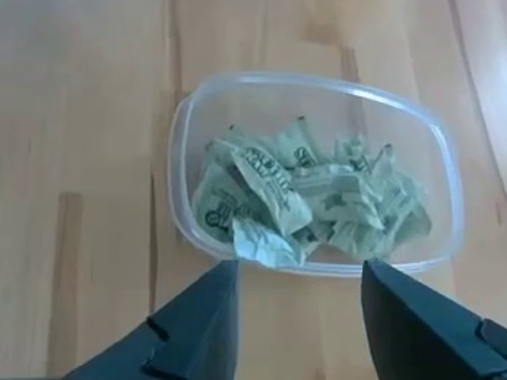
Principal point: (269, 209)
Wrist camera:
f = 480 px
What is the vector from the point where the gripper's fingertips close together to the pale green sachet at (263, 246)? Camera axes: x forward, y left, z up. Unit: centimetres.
(8.8, 1.2, 0.2)

